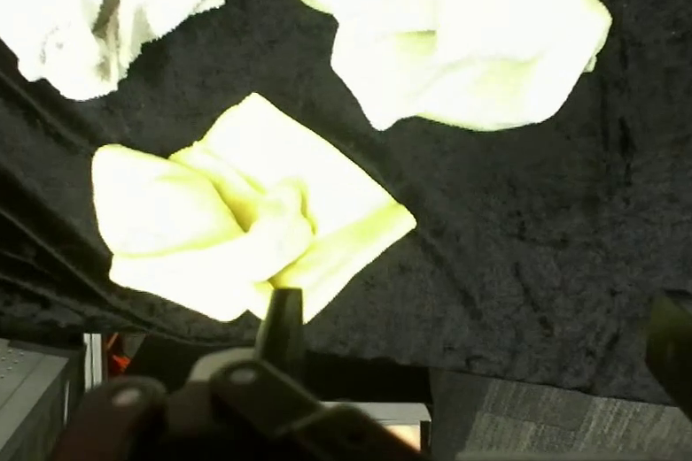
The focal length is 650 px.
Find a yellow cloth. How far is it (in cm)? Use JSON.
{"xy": [252, 215], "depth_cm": 40.4}
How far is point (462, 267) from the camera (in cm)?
45.1
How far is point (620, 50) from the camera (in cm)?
39.4
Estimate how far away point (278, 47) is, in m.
0.400
